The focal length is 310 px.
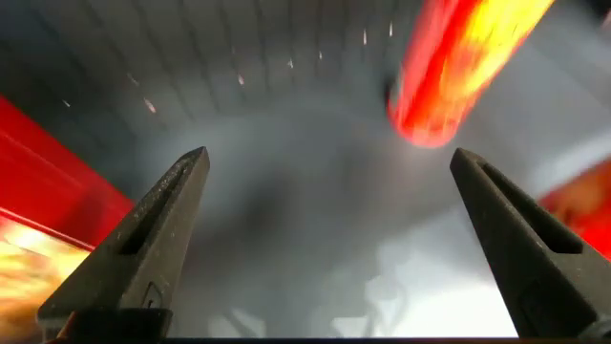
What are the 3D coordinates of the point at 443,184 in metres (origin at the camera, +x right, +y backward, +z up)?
(0.115, -0.256, -0.008)

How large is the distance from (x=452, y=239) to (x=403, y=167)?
68mm

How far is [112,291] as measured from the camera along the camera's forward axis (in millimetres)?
66

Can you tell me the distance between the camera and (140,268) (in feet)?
0.236

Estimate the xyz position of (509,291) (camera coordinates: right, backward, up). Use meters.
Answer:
(0.059, -0.087, -0.033)

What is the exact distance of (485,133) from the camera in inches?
11.01

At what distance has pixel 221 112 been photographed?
278mm

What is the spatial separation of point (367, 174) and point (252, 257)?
11.3 centimetres

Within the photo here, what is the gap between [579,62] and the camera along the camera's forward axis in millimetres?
326

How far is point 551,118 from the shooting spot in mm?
289

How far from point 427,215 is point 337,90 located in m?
0.139

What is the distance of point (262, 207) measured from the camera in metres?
0.245

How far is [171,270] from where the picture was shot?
0.293 ft

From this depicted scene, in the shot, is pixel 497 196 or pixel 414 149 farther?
pixel 414 149

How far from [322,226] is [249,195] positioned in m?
0.064

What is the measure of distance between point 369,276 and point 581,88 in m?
0.295

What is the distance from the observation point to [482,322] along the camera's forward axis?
0.213 metres

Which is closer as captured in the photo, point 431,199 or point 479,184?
point 479,184

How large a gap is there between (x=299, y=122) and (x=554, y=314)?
232 millimetres

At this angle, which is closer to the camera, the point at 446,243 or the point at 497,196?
the point at 497,196

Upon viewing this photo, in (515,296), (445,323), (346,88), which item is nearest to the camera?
(515,296)

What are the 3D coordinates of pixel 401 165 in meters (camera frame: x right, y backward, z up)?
(0.082, -0.260, 0.008)

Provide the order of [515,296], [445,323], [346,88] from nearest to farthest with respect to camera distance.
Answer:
[515,296]
[445,323]
[346,88]
